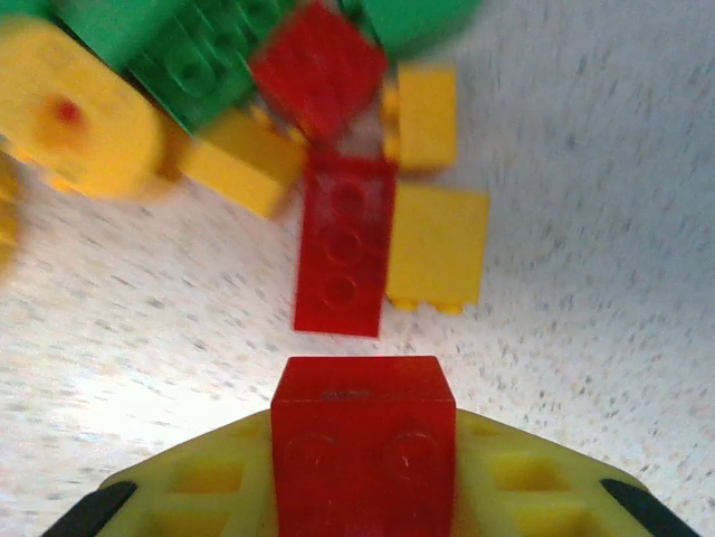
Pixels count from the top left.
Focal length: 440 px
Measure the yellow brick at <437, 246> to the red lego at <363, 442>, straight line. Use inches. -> about 3.4 in
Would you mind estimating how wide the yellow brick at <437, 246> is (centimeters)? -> about 3.2 cm
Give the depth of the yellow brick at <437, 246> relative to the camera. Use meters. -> about 0.147 m
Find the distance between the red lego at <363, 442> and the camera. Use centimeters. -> about 7.4 cm
